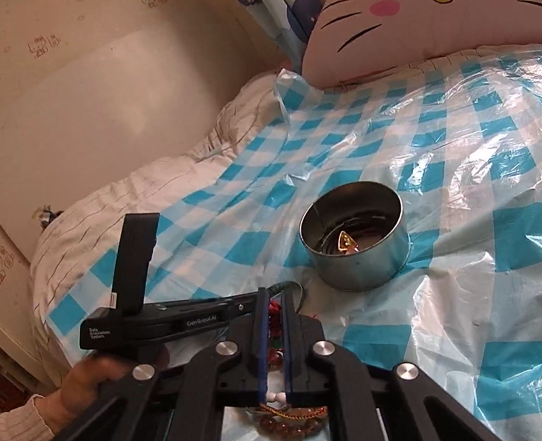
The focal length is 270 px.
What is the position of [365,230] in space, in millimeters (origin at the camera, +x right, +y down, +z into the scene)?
(96, 10, 258)

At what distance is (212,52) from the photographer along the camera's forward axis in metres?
0.985

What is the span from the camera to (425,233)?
0.216 metres

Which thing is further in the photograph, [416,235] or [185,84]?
[185,84]

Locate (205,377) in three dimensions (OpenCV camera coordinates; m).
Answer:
(-0.019, 0.043, 0.063)

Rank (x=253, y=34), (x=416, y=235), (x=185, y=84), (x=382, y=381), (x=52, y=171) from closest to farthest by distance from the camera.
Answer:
(x=382, y=381) < (x=416, y=235) < (x=52, y=171) < (x=185, y=84) < (x=253, y=34)

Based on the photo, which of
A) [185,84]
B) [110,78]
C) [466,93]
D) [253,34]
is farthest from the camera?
[253,34]

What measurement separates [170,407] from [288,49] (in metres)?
1.057

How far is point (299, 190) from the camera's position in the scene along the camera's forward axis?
401 millimetres

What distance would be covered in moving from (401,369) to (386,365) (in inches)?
3.95

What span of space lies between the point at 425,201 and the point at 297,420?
0.234 meters

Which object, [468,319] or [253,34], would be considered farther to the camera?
[253,34]

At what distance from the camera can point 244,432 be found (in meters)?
0.138

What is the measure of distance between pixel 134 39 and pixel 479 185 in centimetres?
111.8

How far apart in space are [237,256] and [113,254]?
22.0 centimetres

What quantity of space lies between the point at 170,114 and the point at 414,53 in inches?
33.10

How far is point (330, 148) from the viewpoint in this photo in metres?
0.483

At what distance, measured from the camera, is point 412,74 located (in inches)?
24.14

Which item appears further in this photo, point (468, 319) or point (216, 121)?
point (216, 121)

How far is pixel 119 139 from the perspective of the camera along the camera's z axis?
735mm

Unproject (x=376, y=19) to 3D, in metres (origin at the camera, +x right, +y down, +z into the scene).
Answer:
(0.317, -0.618, 0.592)

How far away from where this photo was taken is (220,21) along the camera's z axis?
1.013m

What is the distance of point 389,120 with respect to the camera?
18.53 inches
